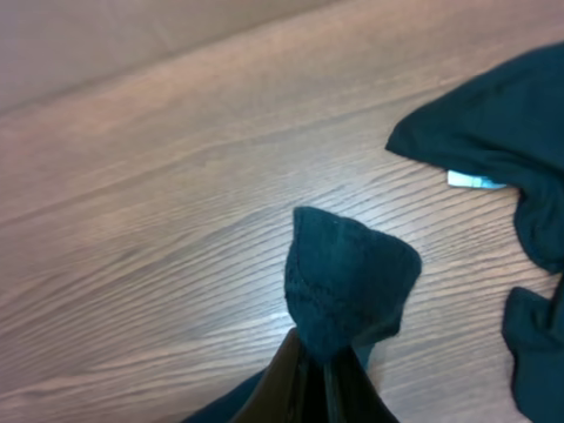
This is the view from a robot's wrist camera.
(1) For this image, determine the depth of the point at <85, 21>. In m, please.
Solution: 0.470m.
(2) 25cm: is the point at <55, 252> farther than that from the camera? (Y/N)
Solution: Y.
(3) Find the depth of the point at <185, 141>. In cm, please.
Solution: 50.4cm.
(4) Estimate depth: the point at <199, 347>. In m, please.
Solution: 0.433m.
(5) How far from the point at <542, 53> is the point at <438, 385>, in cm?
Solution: 39.9cm.
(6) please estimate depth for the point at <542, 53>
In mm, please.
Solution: 425mm.
